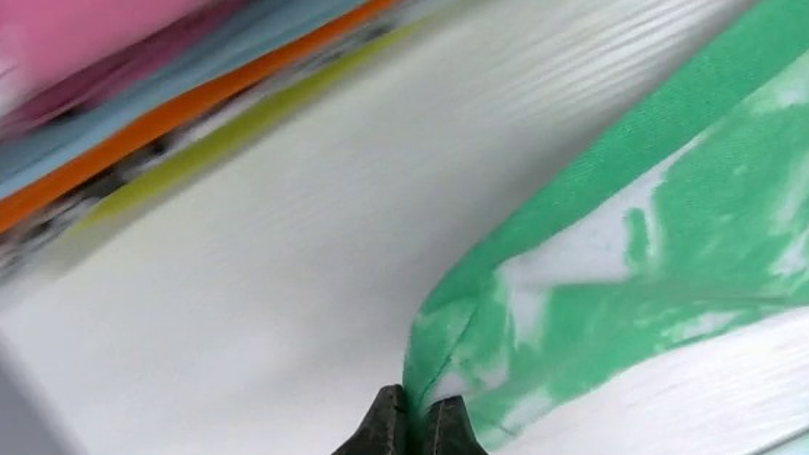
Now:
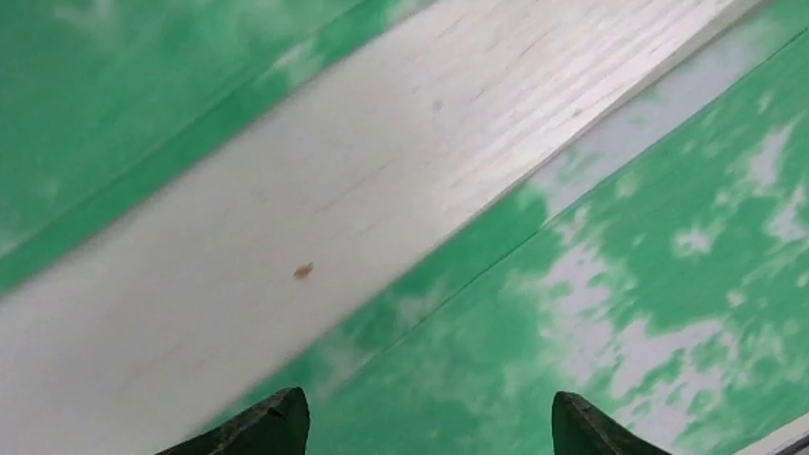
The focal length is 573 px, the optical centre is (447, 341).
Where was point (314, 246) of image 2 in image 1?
out of view
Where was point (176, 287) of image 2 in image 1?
out of view
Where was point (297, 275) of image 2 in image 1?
out of view
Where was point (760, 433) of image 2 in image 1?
out of view
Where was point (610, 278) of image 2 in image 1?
out of view
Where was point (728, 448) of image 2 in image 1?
out of view
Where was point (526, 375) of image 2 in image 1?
out of view
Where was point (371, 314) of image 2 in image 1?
out of view
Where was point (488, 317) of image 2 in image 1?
out of view
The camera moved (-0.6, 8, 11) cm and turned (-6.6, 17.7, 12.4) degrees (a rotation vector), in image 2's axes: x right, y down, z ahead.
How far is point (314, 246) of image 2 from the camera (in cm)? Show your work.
Match in image 1: out of view, so can't triangulate
Depth ≈ 19.4 cm
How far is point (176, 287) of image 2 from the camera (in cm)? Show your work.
Match in image 1: out of view, so can't triangulate
Depth ≈ 19.2 cm
